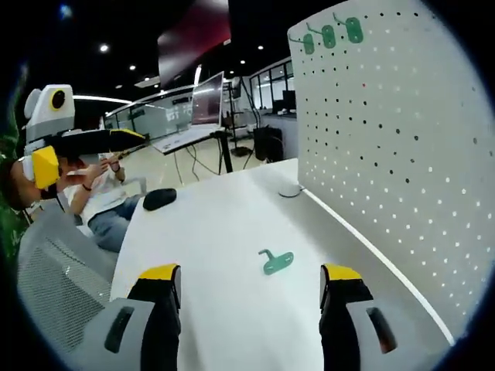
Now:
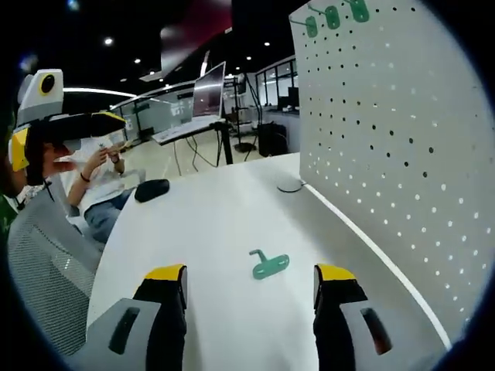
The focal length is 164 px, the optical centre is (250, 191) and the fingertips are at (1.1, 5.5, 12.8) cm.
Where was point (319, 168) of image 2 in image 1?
[316, 175]
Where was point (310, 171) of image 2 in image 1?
[308, 177]
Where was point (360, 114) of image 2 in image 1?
[354, 127]
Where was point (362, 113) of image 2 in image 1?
[356, 126]
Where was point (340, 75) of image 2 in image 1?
[335, 92]
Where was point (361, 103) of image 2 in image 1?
[354, 119]
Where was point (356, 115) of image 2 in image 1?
[349, 129]
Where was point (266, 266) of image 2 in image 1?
[274, 263]
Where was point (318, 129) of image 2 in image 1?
[314, 140]
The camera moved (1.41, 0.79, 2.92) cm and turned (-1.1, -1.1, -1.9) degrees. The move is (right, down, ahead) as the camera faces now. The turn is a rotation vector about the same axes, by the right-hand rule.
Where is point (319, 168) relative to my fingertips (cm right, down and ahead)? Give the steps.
In image 1: (316, 175)
Lens distortion: small
Without the rotation = (316, 175) rotated by (1.1, 1.1, 1.9) degrees = (320, 174)
Shift in y = 174 - 168 = 6 px, too small to triangulate
Depth by eye ≈ 26.9 cm
Right of the camera ≈ 12.3 cm
Down from the camera ≈ -4.0 cm
From the fingertips = (right, down, depth) - fingertips = (12.3, -4.0, 26.9) - (1.1, 5.5, 12.8) = (11.2, -9.5, 14.1) cm
Between the fingers? no
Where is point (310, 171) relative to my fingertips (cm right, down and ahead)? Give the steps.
In image 1: (308, 177)
Lens distortion: small
Without the rotation = (308, 177) rotated by (1.1, 1.1, 1.9) degrees = (312, 176)
Shift in y = 176 - 171 = 5 px, too small to triangulate
Depth by eye ≈ 29.9 cm
Right of the camera ≈ 11.7 cm
Down from the camera ≈ -3.9 cm
From the fingertips = (right, down, depth) - fingertips = (11.7, -3.9, 29.9) - (1.1, 5.5, 12.8) = (10.6, -9.4, 17.1) cm
Between the fingers? no
